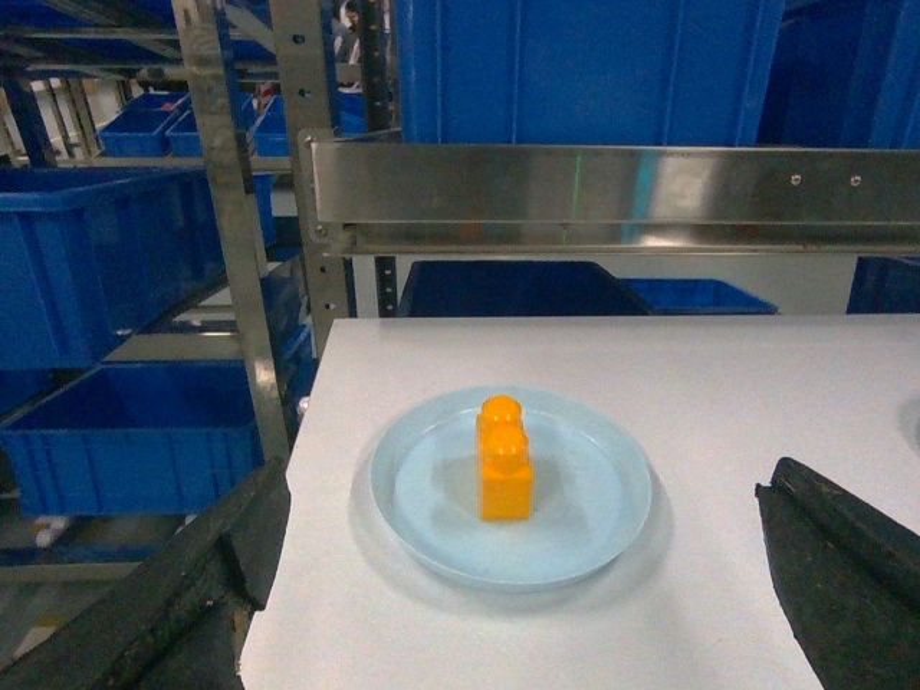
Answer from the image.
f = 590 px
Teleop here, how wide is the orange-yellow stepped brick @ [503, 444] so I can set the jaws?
about 2.9 centimeters
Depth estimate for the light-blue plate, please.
about 38.7 centimeters
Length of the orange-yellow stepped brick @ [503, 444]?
about 7.6 centimeters
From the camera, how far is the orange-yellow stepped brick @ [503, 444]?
about 33.7 centimeters
